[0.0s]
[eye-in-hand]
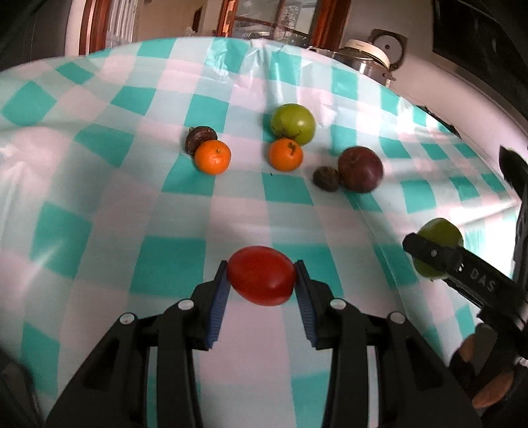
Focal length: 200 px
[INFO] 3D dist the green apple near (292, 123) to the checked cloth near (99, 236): 25.4 centimetres
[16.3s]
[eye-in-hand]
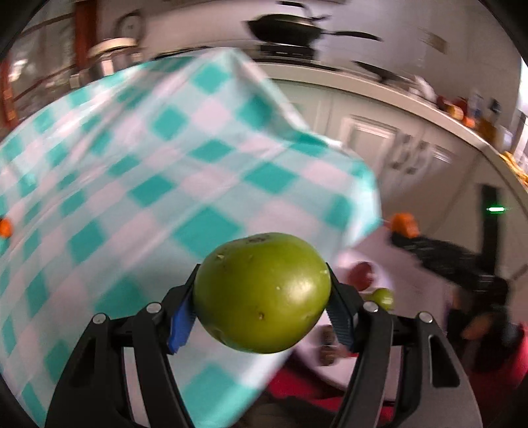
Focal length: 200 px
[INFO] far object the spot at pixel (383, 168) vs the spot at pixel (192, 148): The spot at pixel (383, 168)
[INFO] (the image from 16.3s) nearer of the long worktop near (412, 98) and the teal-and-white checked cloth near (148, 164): The teal-and-white checked cloth
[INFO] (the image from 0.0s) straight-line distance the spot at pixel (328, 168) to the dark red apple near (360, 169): 4.3 centimetres
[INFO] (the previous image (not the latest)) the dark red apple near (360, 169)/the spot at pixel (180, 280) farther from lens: The dark red apple near (360, 169)
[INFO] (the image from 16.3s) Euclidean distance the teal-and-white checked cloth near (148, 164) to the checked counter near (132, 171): 3.0 centimetres
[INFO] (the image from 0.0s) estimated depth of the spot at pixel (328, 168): 25.3 centimetres
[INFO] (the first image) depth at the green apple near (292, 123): 24.2 centimetres
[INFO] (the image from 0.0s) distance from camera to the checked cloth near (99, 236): 13.9 centimetres
